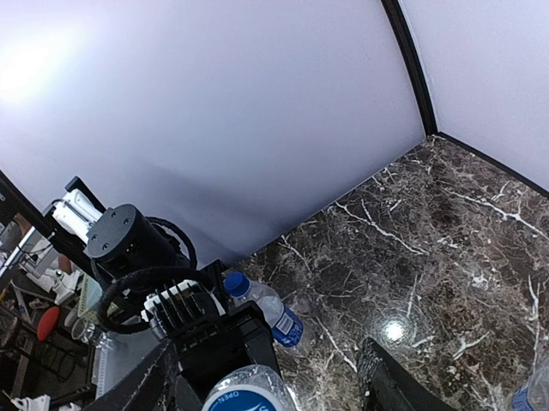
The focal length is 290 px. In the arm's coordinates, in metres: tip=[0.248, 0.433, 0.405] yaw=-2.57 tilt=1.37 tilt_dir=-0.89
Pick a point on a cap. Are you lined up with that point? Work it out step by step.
Cap: pixel (246, 400)
Going straight down, the gripper lands: below the picture
Error right in the picture ≈ -0.008 m
Error up in the picture ≈ -0.016 m (measured parallel to the ground, though from here the point appears above the landing spot)
Picture right, in the arm's axes = (cos(yaw), sin(yaw)) = (cos(-2.57), sin(-2.57)) = (-0.841, -0.541)
Picture up, in the arm's axes = (-sin(yaw), cos(yaw)) = (0.541, -0.841)
Move = error right × picture right + error up × picture up = -0.008 × (-0.841, -0.541) + (-0.016) × (0.541, -0.841) = (-0.002, 0.018) m
New position = tip + move = (0.248, 0.433) + (-0.002, 0.018) = (0.246, 0.451) m
Distance to move = √((-0.002)² + 0.018²) = 0.018 m
Lined up (within 0.02 m)? 0.018 < 0.02, so yes
